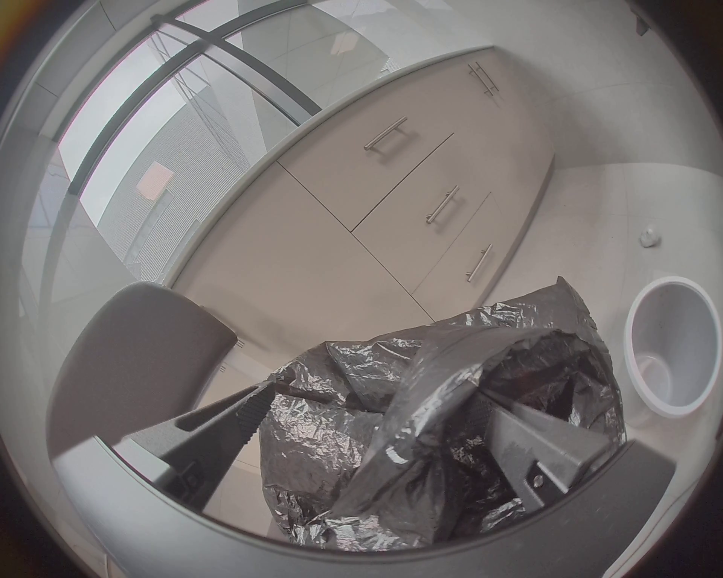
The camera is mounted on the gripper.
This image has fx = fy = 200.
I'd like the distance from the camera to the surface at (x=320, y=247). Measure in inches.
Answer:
approx. 15.9 in
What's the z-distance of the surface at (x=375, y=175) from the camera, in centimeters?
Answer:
approx. 40.6 cm
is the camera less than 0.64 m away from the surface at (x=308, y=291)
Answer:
yes
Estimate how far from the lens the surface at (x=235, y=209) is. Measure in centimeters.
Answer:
approx. 33.1 cm
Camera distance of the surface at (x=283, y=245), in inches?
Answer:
approx. 14.9 in
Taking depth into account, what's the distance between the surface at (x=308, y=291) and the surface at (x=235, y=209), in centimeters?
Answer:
approx. 23.1 cm
